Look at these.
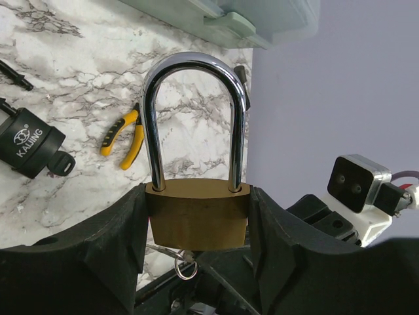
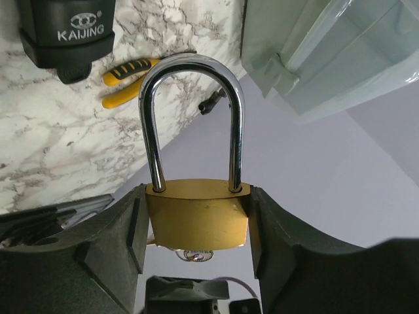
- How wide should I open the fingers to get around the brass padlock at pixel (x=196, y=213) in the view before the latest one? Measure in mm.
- 46 mm
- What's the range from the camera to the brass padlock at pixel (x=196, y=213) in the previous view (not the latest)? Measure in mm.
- 131 mm
